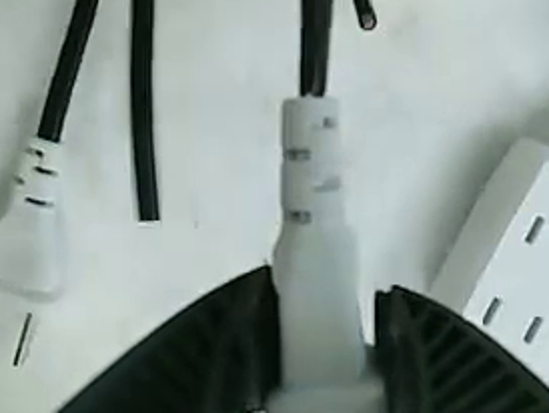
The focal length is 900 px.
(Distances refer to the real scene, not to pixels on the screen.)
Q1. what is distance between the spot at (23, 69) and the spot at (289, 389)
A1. 112 mm.

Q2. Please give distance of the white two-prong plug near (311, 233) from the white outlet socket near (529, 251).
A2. 91 mm.

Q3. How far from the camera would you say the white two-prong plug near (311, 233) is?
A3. 130 mm.

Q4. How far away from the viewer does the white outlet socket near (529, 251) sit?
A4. 203 mm.

